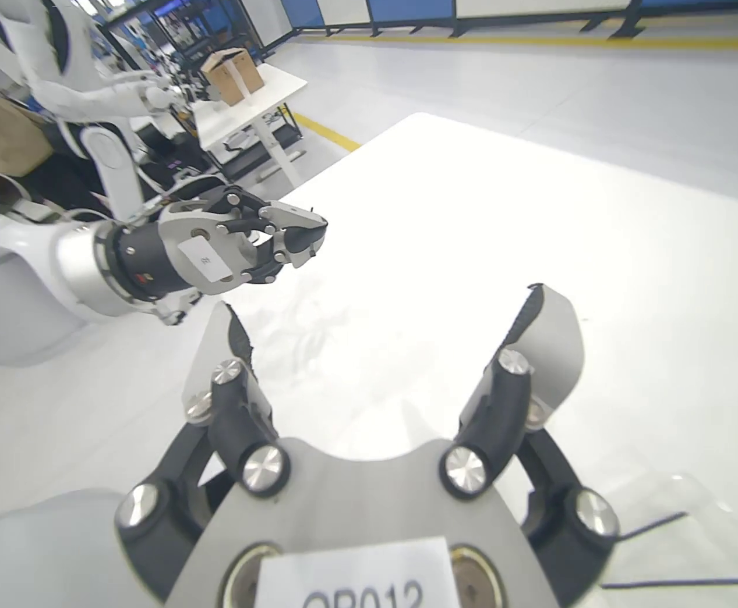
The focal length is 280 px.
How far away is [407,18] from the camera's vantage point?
2362 millimetres

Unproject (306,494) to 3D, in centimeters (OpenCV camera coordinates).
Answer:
(-1.2, 3.8, 5.5)

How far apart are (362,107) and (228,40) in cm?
250.6

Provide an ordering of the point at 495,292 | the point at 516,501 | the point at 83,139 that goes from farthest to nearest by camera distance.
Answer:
1. the point at 83,139
2. the point at 495,292
3. the point at 516,501

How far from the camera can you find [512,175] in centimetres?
39.4

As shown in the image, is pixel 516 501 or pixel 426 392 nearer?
pixel 516 501

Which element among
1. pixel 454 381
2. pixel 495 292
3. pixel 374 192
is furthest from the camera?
pixel 374 192

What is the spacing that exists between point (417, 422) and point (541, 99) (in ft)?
6.387

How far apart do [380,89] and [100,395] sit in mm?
2860

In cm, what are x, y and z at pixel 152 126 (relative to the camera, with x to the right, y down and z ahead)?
(-180.3, -149.5, 213.0)

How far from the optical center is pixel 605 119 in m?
1.190

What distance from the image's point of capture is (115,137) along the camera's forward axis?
1.163 meters

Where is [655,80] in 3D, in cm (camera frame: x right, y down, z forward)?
(141.1, -110.3, 117.6)

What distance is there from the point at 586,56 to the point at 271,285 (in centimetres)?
223.4

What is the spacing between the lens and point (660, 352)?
235mm

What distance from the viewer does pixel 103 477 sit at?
1.219 meters

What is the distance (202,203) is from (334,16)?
4.441 metres

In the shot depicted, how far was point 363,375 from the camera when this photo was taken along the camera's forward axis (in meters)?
0.317

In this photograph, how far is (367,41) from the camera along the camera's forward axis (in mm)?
2709

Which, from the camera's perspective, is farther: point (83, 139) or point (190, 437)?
point (83, 139)

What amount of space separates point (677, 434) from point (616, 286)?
0.140 metres

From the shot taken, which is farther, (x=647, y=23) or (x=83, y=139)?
(x=647, y=23)

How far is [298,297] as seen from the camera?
41.2 centimetres
